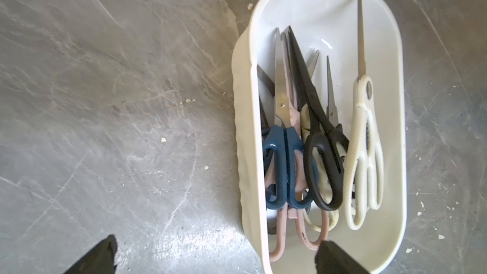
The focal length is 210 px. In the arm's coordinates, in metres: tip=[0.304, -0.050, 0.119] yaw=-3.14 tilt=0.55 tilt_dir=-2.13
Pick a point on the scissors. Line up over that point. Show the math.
Scissors: pixel (363, 164)
Spot straight below the gripper: (176, 188)
Gap right in the picture ≈ 0.159 m
Gap up in the picture ≈ 0.023 m
Picture right, in the arm's axes = (cos(yaw), sin(yaw)) = (cos(-3.14), sin(-3.14)) = (-1.000, -0.002)
Picture up, in the arm's axes = (-sin(yaw), cos(yaw)) = (0.002, -1.000)
Move = gap right * picture right + gap up * picture up = 0.159 * (-1.000, -0.002) + 0.023 * (0.002, -1.000) = (-0.159, -0.023) m
New position = tip + move = (0.304, -0.050) + (-0.159, -0.023) = (0.145, -0.073) m
Length of the move = sqrt((-0.159)^2 + (-0.023)^2) = 0.161 m
Lined up already (within 0.02 m)? 0.161 >= 0.02, so no
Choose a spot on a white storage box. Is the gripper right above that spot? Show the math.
White storage box: pixel (313, 5)
Spot straight below the gripper: (176, 188)
Gap right in the picture ≈ 0.114 m
Gap up in the picture ≈ 0.156 m
Picture right, in the arm's axes = (cos(yaw), sin(yaw)) = (cos(-3.14), sin(-3.14)) = (-1.000, -0.002)
Picture up, in the arm's axes = (-sin(yaw), cos(yaw)) = (0.002, -1.000)
Move = gap right * picture right + gap up * picture up = 0.114 * (-1.000, -0.002) + 0.156 * (0.002, -1.000) = (-0.114, -0.156) m
New position = tip + move = (0.304, -0.050) + (-0.114, -0.156) = (0.190, -0.206) m
Length of the move = sqrt((-0.114)^2 + (-0.156)^2) = 0.193 m
Lined up (within 0.02 m)? 0.193 >= 0.02, so no
